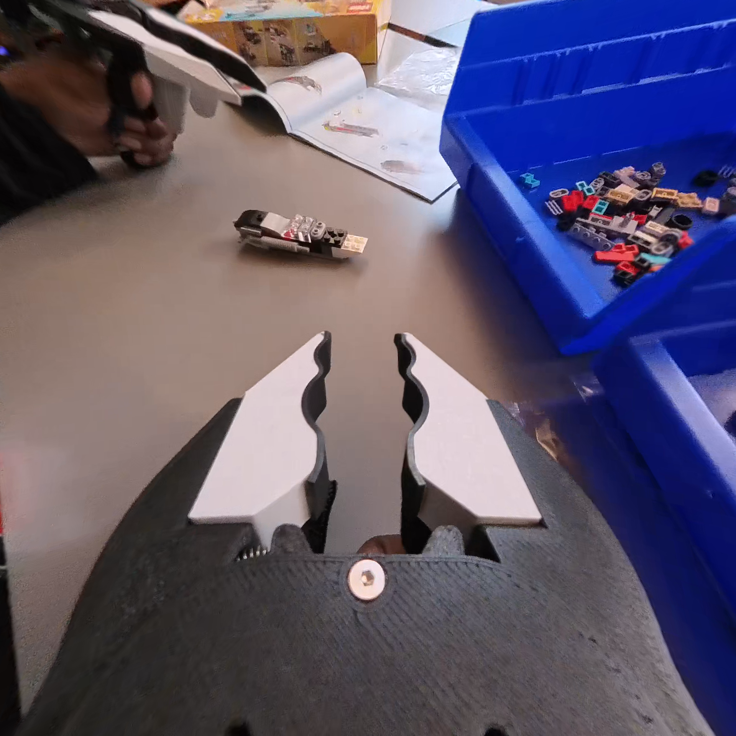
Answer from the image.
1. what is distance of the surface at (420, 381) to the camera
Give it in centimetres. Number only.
10.4
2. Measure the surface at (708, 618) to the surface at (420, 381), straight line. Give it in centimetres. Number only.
15.9
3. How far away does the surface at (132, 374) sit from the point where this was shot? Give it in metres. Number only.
0.202
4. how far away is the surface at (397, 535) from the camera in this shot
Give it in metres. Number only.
0.149
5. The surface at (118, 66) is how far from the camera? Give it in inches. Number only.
9.2
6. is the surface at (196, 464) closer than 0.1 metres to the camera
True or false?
True
